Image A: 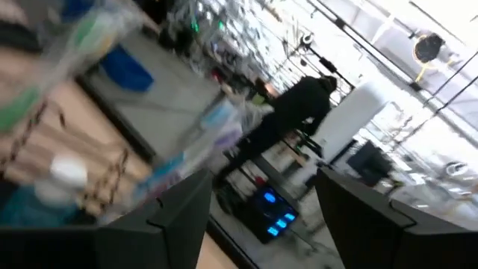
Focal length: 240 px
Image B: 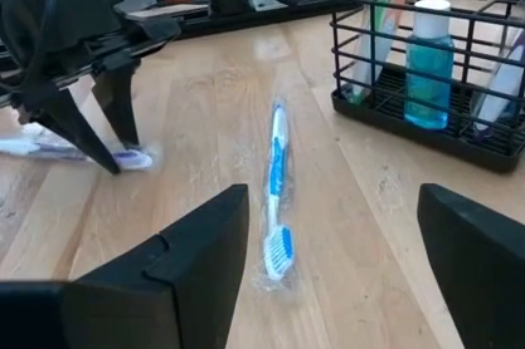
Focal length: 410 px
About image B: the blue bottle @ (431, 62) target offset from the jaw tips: Right by 3.2 in; up by 0.1 in; forward by 7.0 in
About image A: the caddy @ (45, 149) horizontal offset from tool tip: Left by 9.7 in
